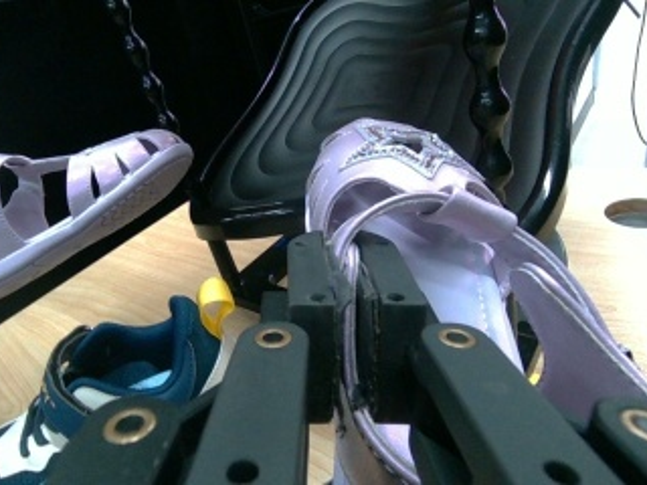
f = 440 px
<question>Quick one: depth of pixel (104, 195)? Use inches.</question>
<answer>10.5</answer>
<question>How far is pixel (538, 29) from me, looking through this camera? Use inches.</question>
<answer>11.4</answer>
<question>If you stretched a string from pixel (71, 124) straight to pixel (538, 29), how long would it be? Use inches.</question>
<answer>43.7</answer>
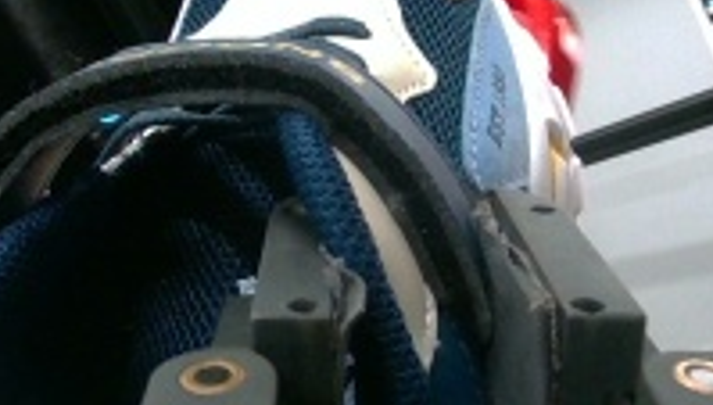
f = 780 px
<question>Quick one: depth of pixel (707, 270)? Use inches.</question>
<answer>67.7</answer>
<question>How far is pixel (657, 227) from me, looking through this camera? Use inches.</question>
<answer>68.0</answer>
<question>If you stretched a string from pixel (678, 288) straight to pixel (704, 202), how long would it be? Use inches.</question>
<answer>8.7</answer>
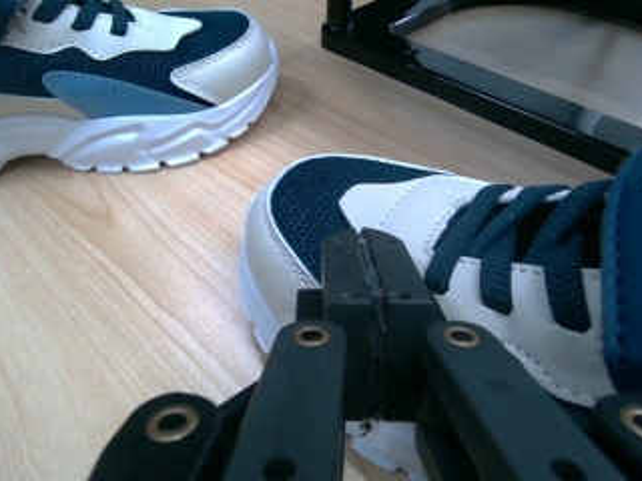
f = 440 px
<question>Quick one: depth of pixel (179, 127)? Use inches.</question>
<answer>8.0</answer>
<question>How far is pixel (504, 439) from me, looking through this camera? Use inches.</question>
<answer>2.0</answer>
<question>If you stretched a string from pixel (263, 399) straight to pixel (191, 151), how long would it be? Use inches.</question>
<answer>7.0</answer>
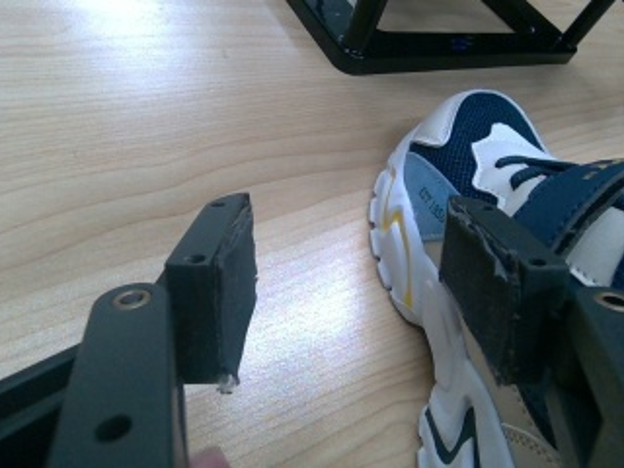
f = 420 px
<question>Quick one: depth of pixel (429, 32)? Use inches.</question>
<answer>12.1</answer>
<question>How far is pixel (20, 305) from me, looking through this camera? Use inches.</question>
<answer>5.4</answer>
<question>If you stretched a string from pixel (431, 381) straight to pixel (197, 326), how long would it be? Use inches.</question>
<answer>4.6</answer>
